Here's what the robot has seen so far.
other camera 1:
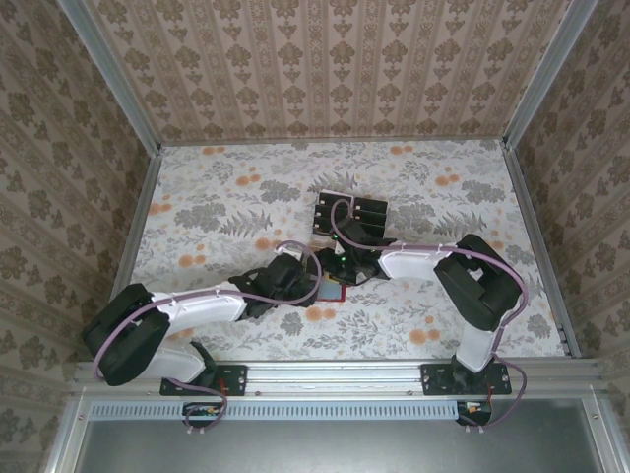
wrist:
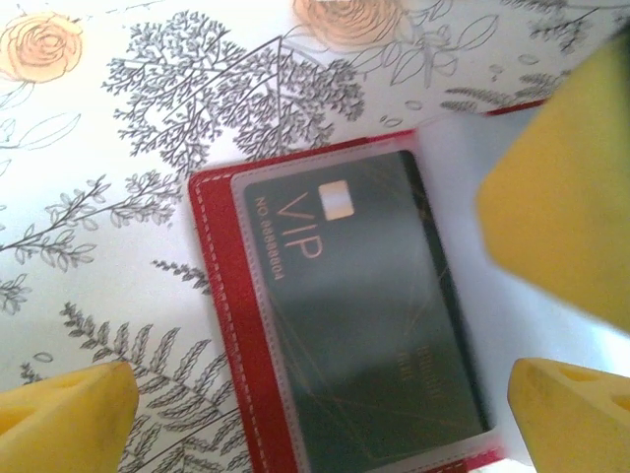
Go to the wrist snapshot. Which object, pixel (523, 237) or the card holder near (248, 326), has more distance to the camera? the card holder near (248, 326)
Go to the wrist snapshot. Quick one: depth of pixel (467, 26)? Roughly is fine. 14 centimeters
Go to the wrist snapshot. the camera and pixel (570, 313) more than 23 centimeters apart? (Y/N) N
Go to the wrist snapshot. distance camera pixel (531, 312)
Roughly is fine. 11 centimeters
